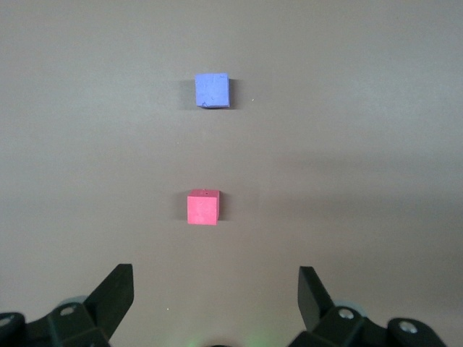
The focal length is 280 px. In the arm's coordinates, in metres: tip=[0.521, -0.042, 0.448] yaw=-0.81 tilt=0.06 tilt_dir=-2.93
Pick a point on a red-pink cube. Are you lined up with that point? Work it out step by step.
Red-pink cube: pixel (203, 207)
Where the gripper would land: (236, 175)
Offset right in the image ≈ -0.066 m
Offset up in the image ≈ -0.057 m
Image right, in the arm's axes = (cos(yaw), sin(yaw)) = (cos(-0.81), sin(-0.81)) = (0.689, -0.724)
Image up, in the arm's axes = (-sin(yaw), cos(yaw)) = (0.724, 0.689)
Move = offset right × image right + offset up × image up = -0.066 × (0.689, -0.724) + (-0.057) × (0.724, 0.689) = (-0.087, 0.009) m
Target = tip + move = (0.521, -0.042) + (-0.087, 0.009) = (0.434, -0.033) m
Distance to move = √((-0.087)² + 0.009²) = 0.087 m
Lined up (within 0.02 m)? 0.087 ≥ 0.02, so no
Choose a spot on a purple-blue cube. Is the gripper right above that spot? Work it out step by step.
Purple-blue cube: pixel (213, 90)
Where the gripper would land: (236, 175)
Offset right in the image ≈ -0.039 m
Offset up in the image ≈ 0.171 m
Image right, in the arm's axes = (cos(yaw), sin(yaw)) = (cos(-0.81), sin(-0.81)) = (0.689, -0.724)
Image up, in the arm's axes = (-sin(yaw), cos(yaw)) = (0.724, 0.689)
Move = offset right × image right + offset up × image up = -0.039 × (0.689, -0.724) + 0.171 × (0.724, 0.689) = (0.097, 0.146) m
Target = tip + move = (0.521, -0.042) + (0.097, 0.146) = (0.618, 0.104) m
Distance to move = √(0.097² + 0.146²) = 0.175 m
Lined up (within 0.02 m)? 0.175 ≥ 0.02, so no
